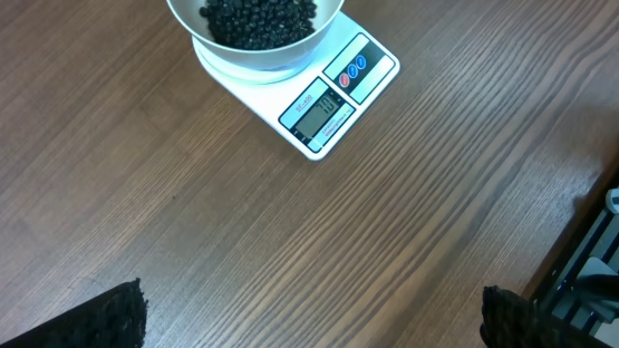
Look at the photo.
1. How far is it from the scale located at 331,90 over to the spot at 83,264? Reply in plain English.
Close to 0.310m.
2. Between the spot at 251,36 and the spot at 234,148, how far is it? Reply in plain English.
roughly 0.118m
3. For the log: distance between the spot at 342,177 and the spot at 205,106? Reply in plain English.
0.171m or so.
